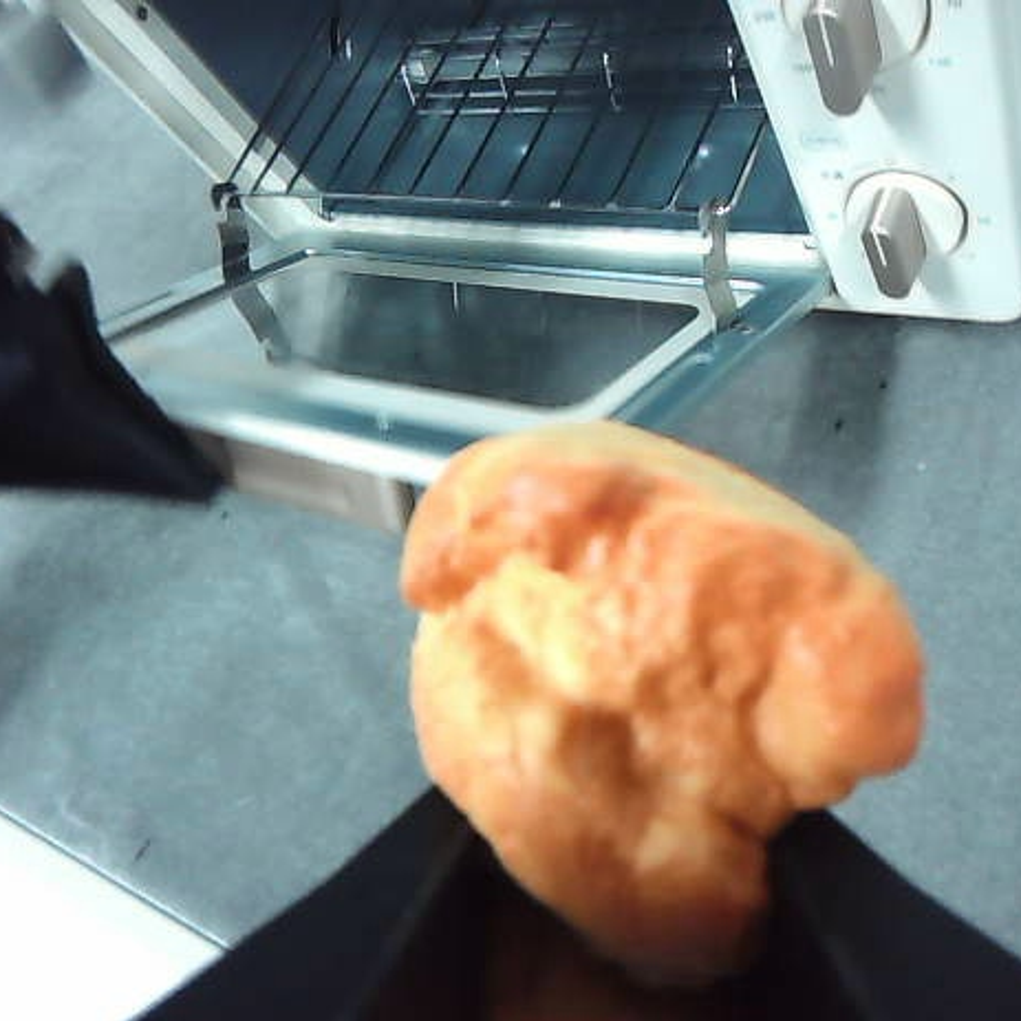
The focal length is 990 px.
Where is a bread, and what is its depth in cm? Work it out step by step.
Location: (658, 684)
Edges: (432, 488), (794, 811)
Size in the image = sqrt((794 - 432)**2 + (811 - 488)**2) = 485 px
Physical size ~ 4.6 cm
Distance = focal length * physical size / size in the image = 990 * 4.6 / 485 = 9.4 cm
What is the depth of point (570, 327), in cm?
45.4
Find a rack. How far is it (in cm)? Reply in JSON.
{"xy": [528, 120], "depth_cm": 49.5}
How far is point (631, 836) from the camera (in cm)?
8.5
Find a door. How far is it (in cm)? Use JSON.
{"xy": [437, 364], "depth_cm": 47.6}
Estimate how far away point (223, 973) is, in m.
0.073
